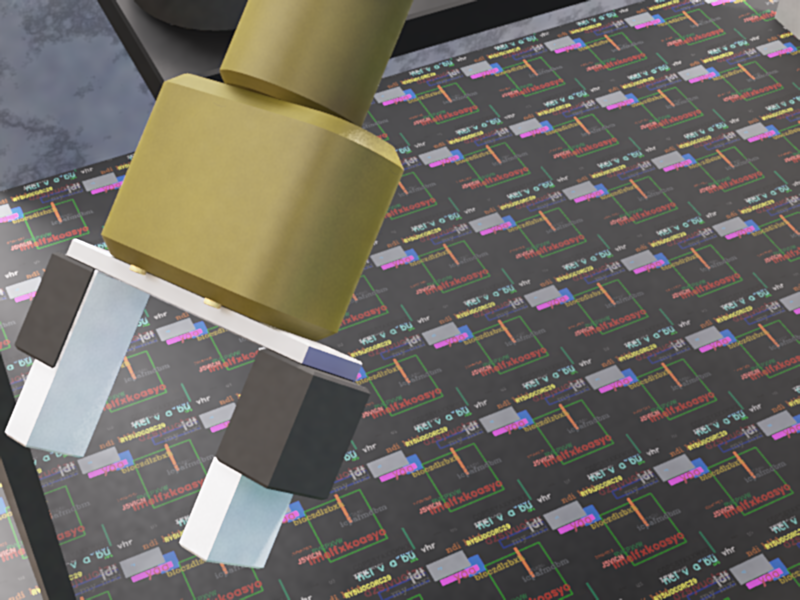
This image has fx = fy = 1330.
[request] When you look at this picture and think about how far things are from the camera, which would you say is nearer, the spot at pixel column 3, row 77 or the spot at pixel column 149, row 157?
A: the spot at pixel column 149, row 157
B: the spot at pixel column 3, row 77
[reply] A
[request] Let me know the depth of the spot at pixel column 391, row 482.
A: 11 feet
B: 5 feet
[reply] B
[request] Now determine: the spot at pixel column 273, row 149 or the spot at pixel column 376, row 598, which is farther from the camera?
A: the spot at pixel column 376, row 598
B: the spot at pixel column 273, row 149
[reply] A
[request] Which of the spot at pixel column 318, row 327 and the spot at pixel column 390, row 298 is at the front, depth-wise?
A: the spot at pixel column 318, row 327
B: the spot at pixel column 390, row 298
[reply] A
[request] Please give distance of the spot at pixel column 318, row 327 from the spot at pixel column 3, row 77.
A: 5 feet
B: 3 feet
[reply] A
[request] Please estimate how far the spot at pixel column 149, row 157 lies from the spot at pixel column 376, row 598. (Unit: feet) Round it.
[reply] 4 feet
